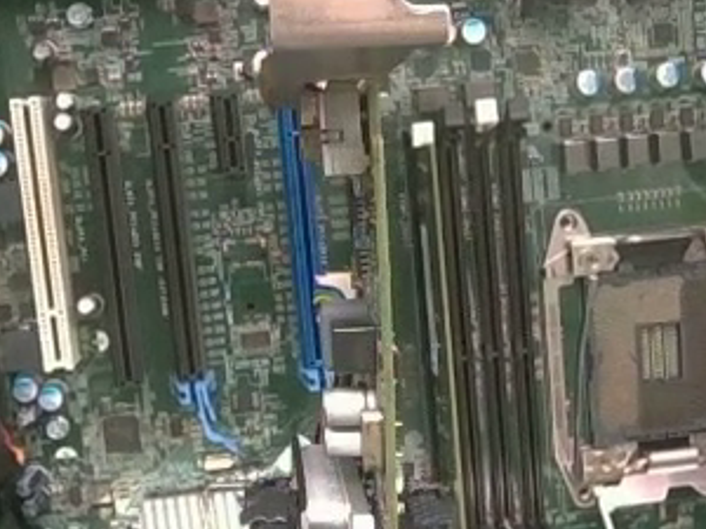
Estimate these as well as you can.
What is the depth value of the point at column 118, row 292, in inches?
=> 11.5 inches
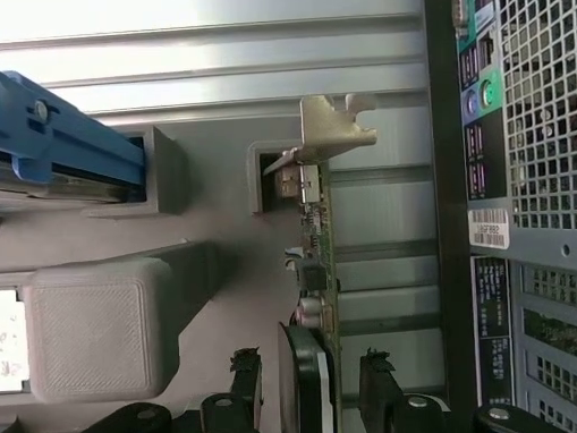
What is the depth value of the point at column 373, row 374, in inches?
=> 5.1 inches
